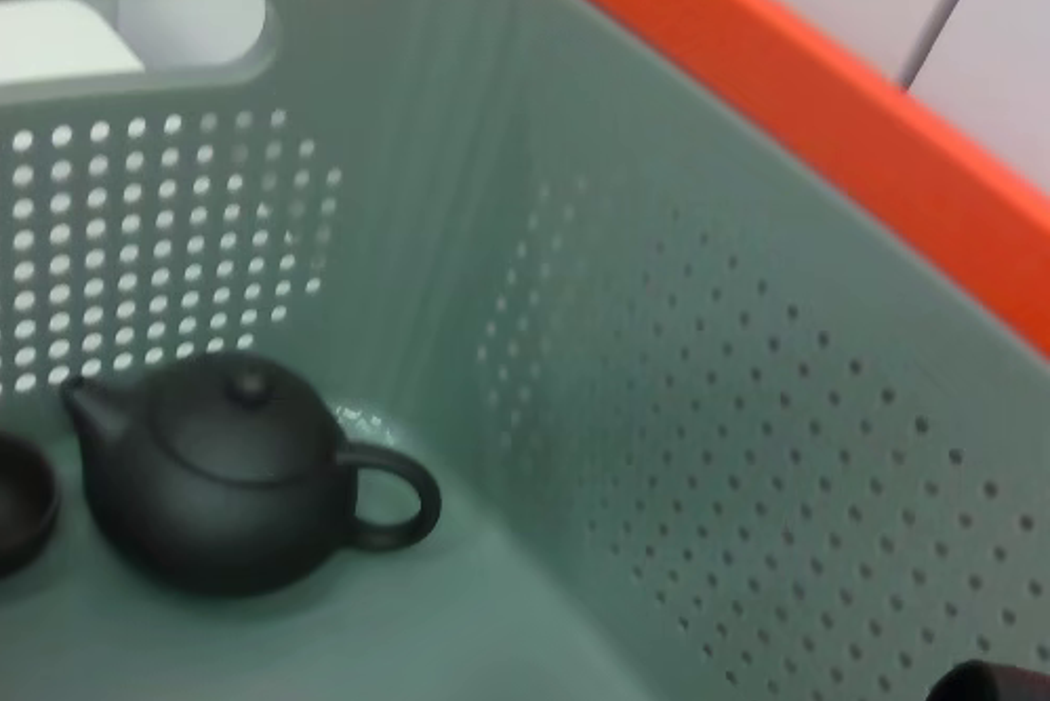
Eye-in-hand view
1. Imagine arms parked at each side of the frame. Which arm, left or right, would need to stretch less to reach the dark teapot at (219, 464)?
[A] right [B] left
B
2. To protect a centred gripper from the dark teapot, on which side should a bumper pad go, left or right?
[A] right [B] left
B
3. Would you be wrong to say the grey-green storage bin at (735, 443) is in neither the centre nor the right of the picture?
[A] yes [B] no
A
